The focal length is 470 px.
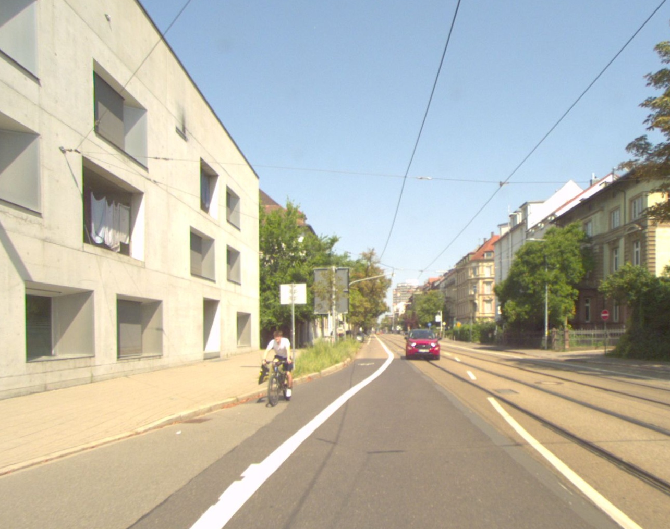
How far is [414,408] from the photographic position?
30.3 feet

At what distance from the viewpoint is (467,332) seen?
66529 millimetres

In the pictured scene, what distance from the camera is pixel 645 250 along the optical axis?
106ft

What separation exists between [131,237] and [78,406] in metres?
8.39

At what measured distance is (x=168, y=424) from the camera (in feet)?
29.9

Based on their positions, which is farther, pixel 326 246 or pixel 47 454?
pixel 326 246

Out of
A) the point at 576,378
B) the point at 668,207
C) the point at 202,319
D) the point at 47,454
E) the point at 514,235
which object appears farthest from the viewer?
the point at 514,235

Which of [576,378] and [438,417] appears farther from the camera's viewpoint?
[576,378]

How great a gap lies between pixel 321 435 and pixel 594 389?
7.87 m

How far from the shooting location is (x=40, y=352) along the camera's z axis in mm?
13228

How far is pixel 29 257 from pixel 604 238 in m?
40.4

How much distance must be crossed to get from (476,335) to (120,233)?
5269 cm

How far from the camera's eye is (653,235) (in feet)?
105

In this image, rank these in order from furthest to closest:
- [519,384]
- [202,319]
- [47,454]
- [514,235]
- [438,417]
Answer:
[514,235] → [202,319] → [519,384] → [438,417] → [47,454]

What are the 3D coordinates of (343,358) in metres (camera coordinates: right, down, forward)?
(0.54, 4.75, 23.38)

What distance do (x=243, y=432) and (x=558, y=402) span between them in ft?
21.0

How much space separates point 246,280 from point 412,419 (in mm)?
23664

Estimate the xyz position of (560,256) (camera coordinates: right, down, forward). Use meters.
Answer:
(17.71, -0.58, 35.79)

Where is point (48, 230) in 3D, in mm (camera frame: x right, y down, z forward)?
(-7087, -738, 13078)

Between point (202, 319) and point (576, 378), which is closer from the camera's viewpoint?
point (576, 378)

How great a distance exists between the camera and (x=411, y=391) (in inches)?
457

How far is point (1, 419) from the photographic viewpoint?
31.0 ft

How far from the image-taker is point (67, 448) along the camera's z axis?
755 cm
